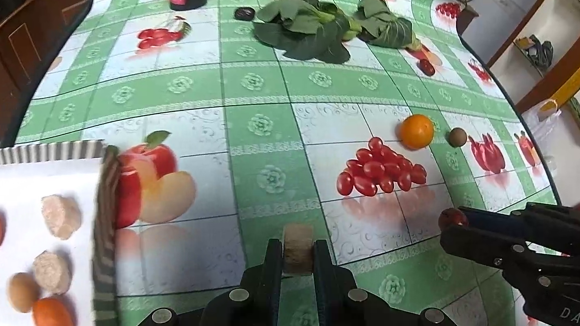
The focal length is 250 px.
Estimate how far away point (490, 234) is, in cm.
10.6
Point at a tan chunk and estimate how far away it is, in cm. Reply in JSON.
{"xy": [298, 253], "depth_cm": 12.1}
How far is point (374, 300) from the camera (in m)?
0.076
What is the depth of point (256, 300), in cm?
8.0
